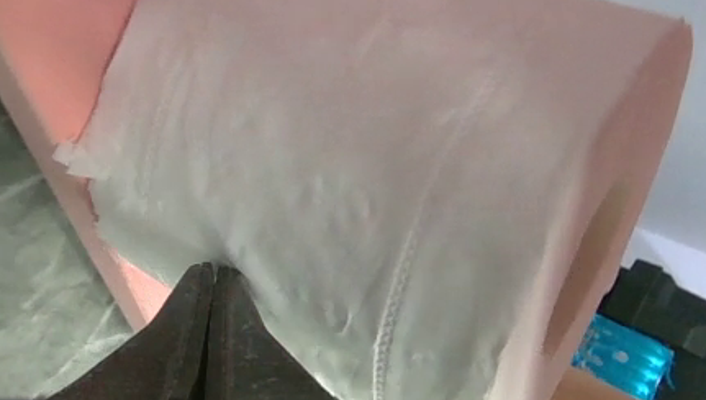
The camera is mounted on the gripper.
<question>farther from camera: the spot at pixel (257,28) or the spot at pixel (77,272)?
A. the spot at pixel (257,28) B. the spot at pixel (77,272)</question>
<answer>B</answer>
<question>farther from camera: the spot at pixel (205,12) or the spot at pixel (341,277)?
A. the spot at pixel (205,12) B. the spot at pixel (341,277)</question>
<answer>A</answer>
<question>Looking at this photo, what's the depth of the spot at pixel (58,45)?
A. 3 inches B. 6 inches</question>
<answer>B</answer>
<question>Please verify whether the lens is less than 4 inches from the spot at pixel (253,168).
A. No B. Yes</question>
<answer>A</answer>
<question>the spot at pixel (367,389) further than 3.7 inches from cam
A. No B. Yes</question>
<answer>B</answer>
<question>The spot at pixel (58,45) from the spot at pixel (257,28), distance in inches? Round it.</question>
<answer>2 inches</answer>
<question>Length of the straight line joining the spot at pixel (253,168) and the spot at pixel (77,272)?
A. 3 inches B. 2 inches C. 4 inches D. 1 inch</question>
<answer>C</answer>
